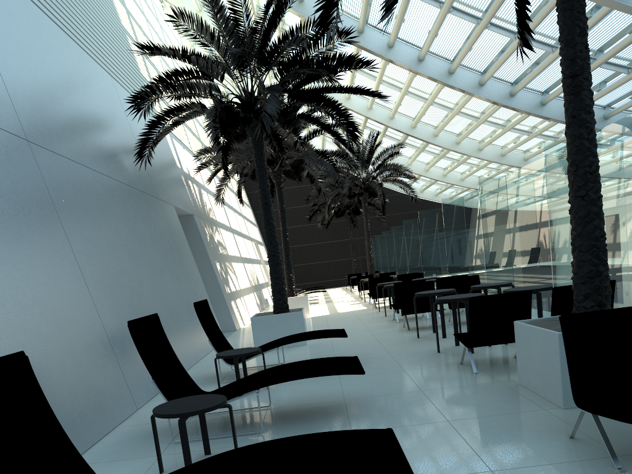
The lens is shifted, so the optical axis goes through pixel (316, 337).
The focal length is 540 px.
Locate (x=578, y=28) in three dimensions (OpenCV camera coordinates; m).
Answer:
(2.24, -2.63, 4.59)

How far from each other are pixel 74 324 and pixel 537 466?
4591 millimetres

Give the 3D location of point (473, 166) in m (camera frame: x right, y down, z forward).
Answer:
(7.29, -7.90, 24.97)

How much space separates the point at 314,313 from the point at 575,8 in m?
12.8

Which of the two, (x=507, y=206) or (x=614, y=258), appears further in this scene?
(x=507, y=206)

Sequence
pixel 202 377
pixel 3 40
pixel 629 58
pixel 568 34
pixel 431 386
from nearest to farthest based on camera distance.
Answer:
pixel 568 34 → pixel 431 386 → pixel 3 40 → pixel 202 377 → pixel 629 58

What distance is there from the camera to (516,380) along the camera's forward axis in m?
5.62

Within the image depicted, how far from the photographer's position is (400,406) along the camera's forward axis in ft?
17.0

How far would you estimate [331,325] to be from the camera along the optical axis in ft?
42.7

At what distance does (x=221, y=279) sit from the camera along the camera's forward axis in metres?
15.0

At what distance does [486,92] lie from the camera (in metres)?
15.7

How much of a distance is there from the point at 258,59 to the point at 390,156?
12.9 metres

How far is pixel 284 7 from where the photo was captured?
10169mm

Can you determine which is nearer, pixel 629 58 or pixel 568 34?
pixel 568 34

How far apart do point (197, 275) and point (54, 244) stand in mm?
6405

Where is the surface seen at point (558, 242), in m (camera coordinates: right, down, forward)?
(3.21, -1.25, 7.10)

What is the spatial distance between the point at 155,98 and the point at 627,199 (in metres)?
7.99

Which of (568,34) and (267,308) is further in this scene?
(267,308)

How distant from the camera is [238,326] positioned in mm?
14991

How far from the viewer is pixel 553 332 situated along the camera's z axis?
14.7 feet

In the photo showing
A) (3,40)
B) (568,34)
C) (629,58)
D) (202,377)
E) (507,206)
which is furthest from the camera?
(629,58)

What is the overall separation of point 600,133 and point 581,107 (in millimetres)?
2253

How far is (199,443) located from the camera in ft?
15.7
